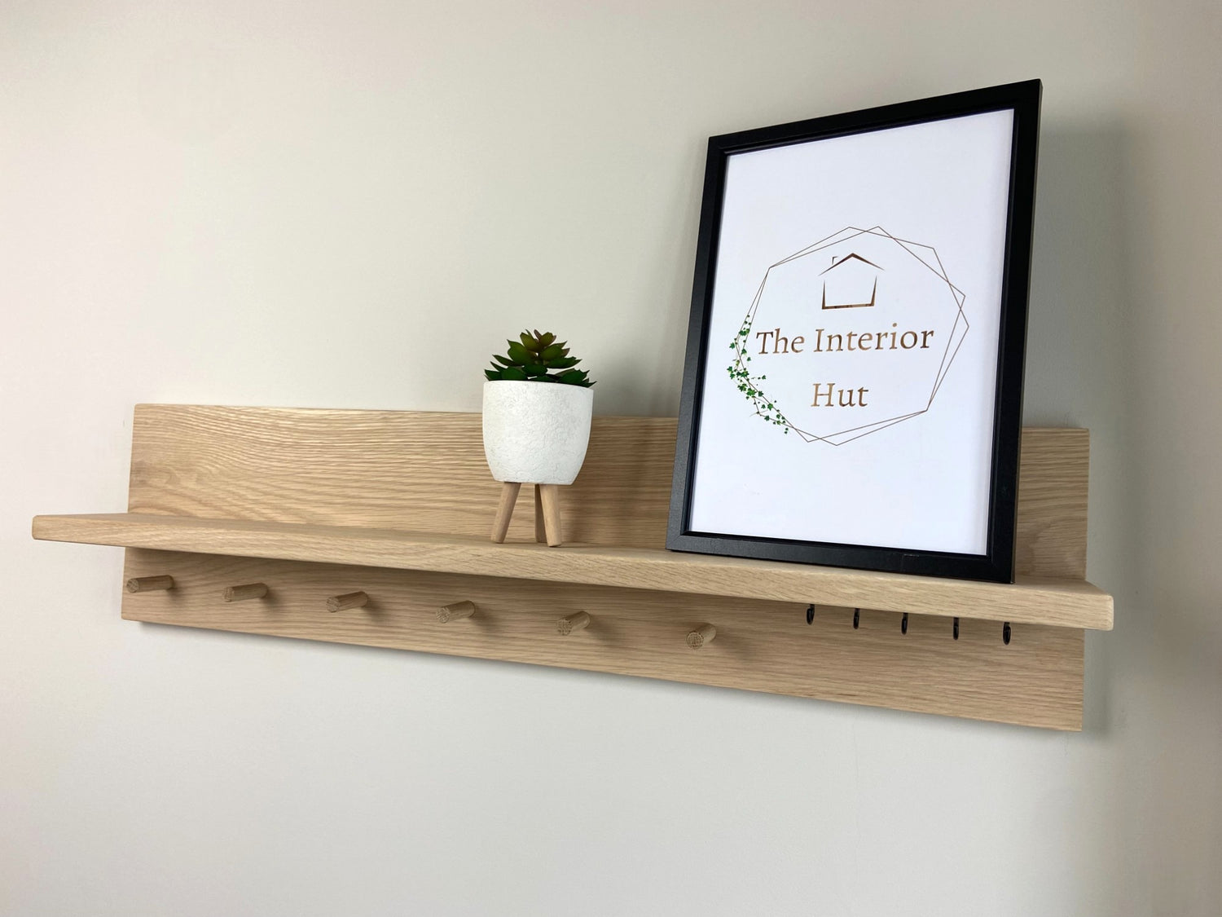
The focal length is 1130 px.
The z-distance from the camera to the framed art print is 78.9 cm.
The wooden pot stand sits 85.2 cm from the camera.
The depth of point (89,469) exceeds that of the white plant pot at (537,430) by 25.3 cm.
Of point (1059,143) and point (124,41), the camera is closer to point (1059,143).
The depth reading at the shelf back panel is 92.6 cm.
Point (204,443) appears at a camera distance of 100.8 cm.
